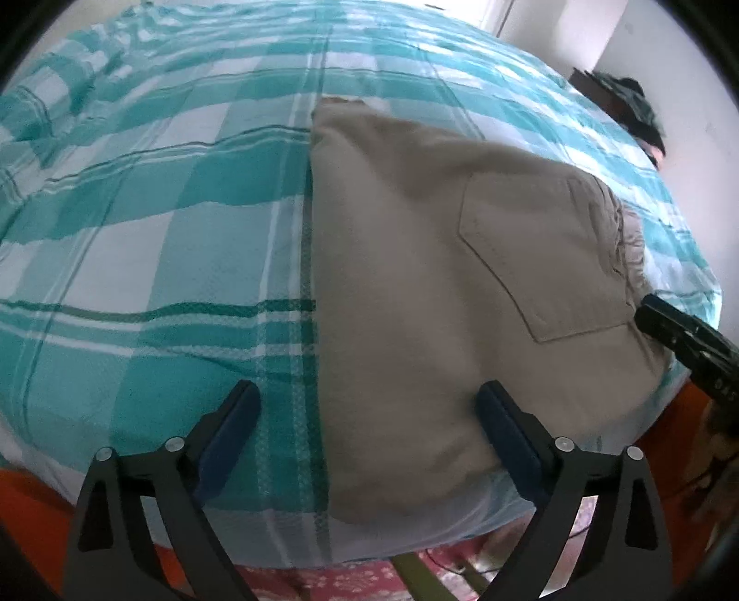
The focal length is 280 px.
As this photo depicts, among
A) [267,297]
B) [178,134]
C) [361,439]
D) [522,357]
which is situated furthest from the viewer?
[178,134]

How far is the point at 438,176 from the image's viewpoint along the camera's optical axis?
0.158 meters

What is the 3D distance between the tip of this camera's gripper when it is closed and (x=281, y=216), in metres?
0.106

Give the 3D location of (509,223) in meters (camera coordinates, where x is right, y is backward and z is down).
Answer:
(0.084, -0.147, -0.048)

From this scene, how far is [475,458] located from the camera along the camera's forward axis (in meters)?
0.092

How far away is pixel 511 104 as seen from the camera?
0.322m

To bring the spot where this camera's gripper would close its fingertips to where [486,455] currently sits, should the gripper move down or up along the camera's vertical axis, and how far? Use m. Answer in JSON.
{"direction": "down", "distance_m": 0.024}

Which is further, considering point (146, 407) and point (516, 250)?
point (516, 250)

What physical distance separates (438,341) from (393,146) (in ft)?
0.414

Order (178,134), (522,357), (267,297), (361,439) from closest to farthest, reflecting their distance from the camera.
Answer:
(361,439), (522,357), (267,297), (178,134)

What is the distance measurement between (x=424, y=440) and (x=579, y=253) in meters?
0.152

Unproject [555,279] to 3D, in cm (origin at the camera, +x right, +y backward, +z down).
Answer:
(10.5, -13.3, -1.4)

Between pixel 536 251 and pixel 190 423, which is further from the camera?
pixel 536 251

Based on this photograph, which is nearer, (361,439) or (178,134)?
(361,439)

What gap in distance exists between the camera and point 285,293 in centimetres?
13.6

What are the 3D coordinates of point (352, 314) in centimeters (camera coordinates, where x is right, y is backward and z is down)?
(-0.5, -10.9, 0.3)

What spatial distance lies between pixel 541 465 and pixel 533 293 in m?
0.091

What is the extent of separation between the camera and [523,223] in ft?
0.486

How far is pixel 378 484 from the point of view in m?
0.086

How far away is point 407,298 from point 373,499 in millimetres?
79

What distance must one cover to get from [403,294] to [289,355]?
0.056m

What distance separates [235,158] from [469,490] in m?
0.259

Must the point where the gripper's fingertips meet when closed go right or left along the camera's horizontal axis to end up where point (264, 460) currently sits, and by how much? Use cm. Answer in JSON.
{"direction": "left", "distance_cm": 4.0}

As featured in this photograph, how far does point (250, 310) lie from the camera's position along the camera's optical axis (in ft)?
0.428

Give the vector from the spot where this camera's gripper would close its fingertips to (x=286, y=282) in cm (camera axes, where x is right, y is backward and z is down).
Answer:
(-4.0, -0.9, -4.6)

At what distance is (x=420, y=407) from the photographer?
0.098 meters

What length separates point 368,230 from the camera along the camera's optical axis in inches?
4.97
